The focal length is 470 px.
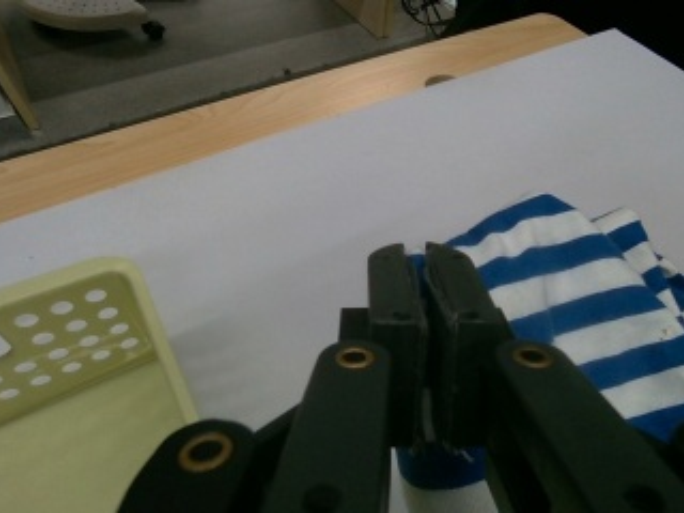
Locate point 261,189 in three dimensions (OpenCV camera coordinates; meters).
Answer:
(-0.063, -0.053, 0.372)

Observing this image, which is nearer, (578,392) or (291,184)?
(578,392)

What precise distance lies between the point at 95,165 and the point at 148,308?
255mm

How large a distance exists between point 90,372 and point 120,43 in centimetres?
162.1

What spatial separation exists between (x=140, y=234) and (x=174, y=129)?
0.471ft

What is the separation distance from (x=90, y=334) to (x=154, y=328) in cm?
6.3

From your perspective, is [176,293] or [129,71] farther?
[129,71]

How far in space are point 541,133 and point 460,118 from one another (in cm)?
7.8

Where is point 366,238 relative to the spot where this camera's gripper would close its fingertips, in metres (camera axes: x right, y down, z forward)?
(0.003, -0.021, 0.233)

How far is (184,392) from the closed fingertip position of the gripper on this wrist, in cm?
12.5

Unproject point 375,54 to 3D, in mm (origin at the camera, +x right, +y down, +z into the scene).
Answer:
(117, -709, 1620)

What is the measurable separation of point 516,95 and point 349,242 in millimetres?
259

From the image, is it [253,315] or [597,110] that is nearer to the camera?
[253,315]

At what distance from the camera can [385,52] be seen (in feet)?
5.33

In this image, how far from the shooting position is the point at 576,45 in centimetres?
52.6

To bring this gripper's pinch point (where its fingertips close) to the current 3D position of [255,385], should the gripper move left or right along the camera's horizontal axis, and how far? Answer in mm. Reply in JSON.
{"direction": "left", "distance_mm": 67}

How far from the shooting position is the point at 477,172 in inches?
15.44

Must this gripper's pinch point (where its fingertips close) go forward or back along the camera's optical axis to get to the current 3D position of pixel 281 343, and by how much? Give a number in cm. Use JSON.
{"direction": "forward", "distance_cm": 18.1}

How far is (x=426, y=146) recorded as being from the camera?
40.9 cm

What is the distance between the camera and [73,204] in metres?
0.35

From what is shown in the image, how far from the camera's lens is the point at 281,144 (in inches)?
15.92

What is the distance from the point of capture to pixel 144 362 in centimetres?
27.9

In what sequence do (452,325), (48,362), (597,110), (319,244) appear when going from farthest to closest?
(597,110), (319,244), (48,362), (452,325)

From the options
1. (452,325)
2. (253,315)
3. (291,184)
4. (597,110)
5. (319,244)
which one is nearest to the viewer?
(452,325)

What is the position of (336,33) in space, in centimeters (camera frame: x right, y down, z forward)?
(-1.8, -80.7, 167.4)

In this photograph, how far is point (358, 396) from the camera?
64 millimetres

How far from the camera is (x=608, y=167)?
1.318 feet
